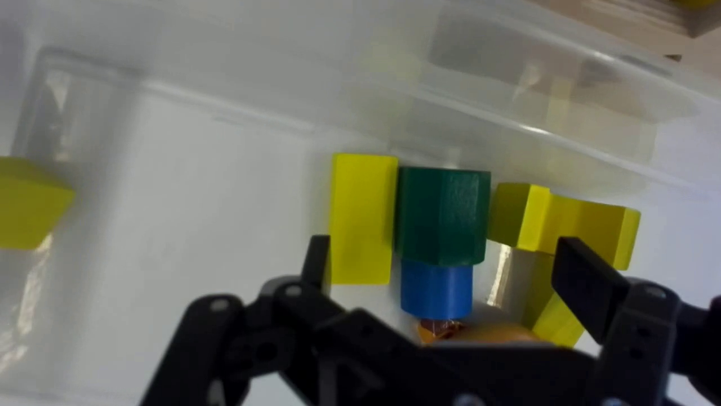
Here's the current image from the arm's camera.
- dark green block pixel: (445, 216)
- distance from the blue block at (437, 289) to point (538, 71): 11.4 cm
